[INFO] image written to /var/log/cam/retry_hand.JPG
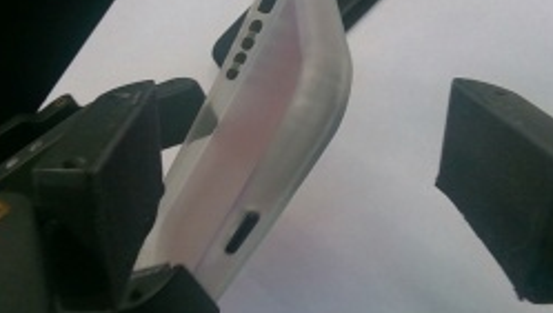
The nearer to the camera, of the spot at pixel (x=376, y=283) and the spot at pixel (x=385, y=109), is the spot at pixel (x=376, y=283).
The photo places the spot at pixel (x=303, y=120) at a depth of 3.8 inches.
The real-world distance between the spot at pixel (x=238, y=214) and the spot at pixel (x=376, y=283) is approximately 4.7 inches.
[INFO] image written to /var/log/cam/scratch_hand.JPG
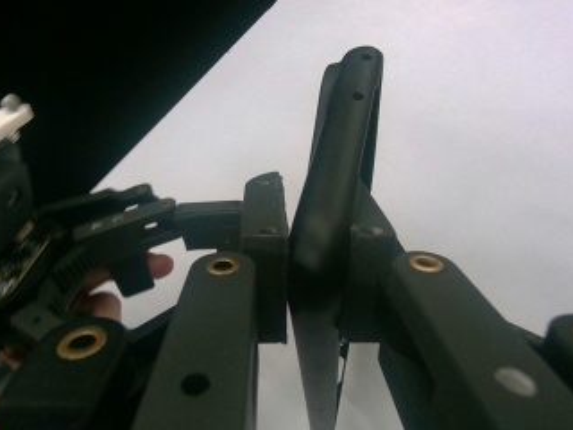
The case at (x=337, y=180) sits 3.5 inches from the camera.
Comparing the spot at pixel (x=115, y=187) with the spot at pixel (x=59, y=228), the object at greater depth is the spot at pixel (x=115, y=187).
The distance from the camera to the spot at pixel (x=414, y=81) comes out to 13.2 inches.
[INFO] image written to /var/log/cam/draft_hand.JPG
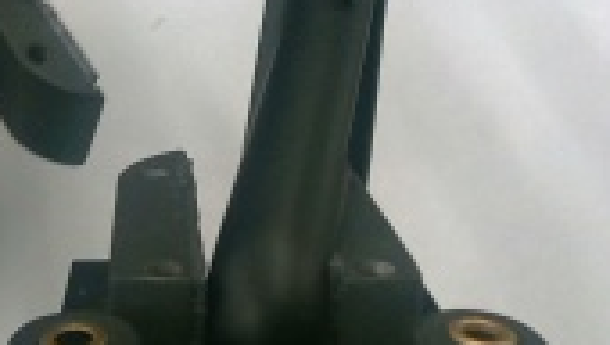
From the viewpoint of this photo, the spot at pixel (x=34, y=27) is 4.7 inches away.
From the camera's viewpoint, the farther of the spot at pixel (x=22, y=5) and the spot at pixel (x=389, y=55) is the spot at pixel (x=389, y=55).
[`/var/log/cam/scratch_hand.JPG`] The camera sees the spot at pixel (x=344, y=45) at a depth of 16.2 inches.
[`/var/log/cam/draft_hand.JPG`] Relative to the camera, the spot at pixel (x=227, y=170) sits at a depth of 12.9 inches.
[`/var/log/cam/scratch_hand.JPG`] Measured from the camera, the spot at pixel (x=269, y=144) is 14.9 inches away.
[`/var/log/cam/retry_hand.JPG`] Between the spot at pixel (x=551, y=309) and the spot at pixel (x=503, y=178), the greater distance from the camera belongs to the spot at pixel (x=551, y=309).
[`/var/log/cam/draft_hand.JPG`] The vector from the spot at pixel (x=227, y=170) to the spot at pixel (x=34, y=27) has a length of 8.3 inches.
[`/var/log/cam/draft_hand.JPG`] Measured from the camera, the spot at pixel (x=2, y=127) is 14.7 inches away.
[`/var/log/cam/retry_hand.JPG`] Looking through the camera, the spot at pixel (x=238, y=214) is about 4.1 inches away.
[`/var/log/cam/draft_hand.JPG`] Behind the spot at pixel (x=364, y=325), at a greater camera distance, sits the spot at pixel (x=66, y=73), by 1.7 inches.
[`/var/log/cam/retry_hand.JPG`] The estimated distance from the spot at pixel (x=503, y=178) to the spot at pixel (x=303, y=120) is 1.5 inches.
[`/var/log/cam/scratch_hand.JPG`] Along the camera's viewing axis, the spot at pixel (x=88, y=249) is 6.7 inches out.
